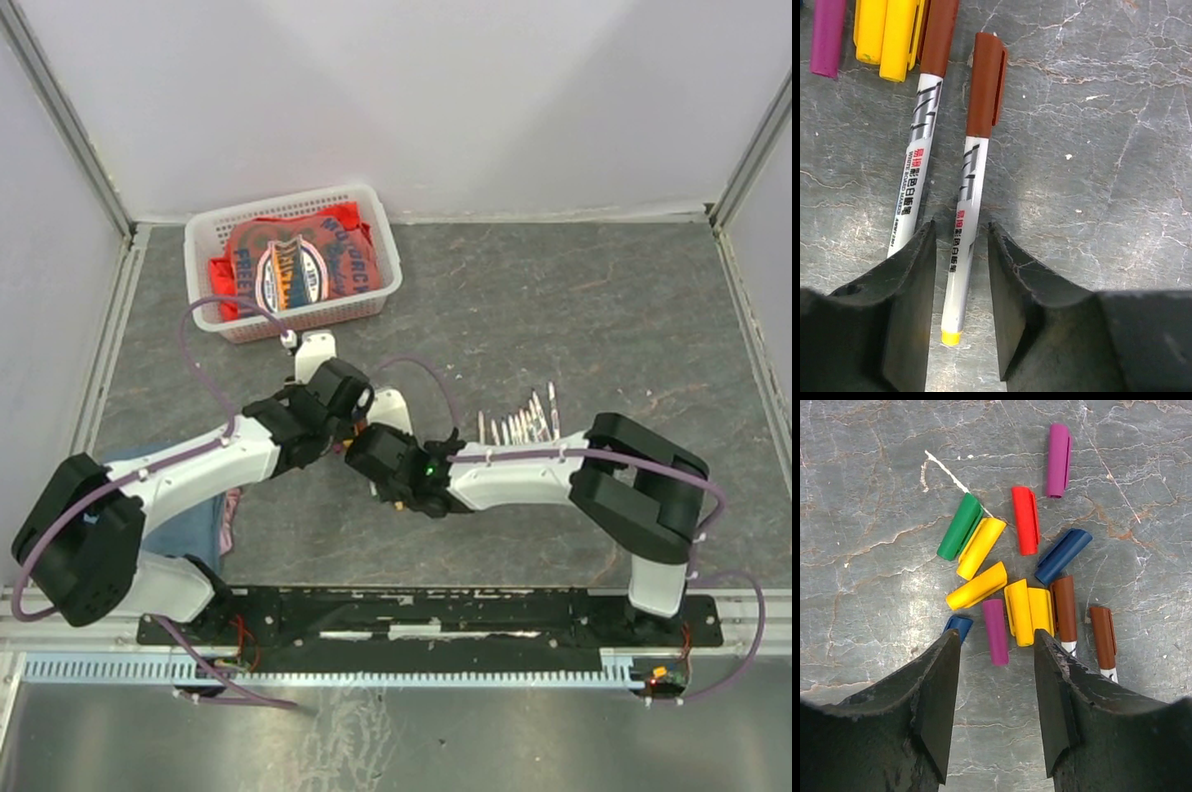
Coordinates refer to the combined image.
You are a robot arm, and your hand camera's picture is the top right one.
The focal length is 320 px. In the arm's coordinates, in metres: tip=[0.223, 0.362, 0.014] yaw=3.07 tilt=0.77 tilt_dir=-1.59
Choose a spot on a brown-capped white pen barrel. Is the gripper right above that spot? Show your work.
Brown-capped white pen barrel: pixel (970, 175)
Spot straight below the gripper: (961, 233)
Error right in the image ≈ 0.004 m
Error up in the image ≈ 0.027 m
Image right, in the arm's axes = (cos(yaw), sin(yaw)) = (cos(3.07), sin(3.07)) = (-0.997, 0.072)
Image up, in the arm's axes = (-sin(yaw), cos(yaw)) = (-0.072, -0.997)
Move = error right × image right + error up × image up = 0.004 × (-0.997, 0.072) + 0.027 × (-0.072, -0.997) = (-0.006, -0.027) m
New position = tip + move = (0.223, 0.362) + (-0.006, -0.027) = (0.217, 0.335) m
Distance to move = √((-0.006)² + (-0.027)²) = 0.028 m
Lined up (within 0.02 m)? 0.028 ≥ 0.02, so no
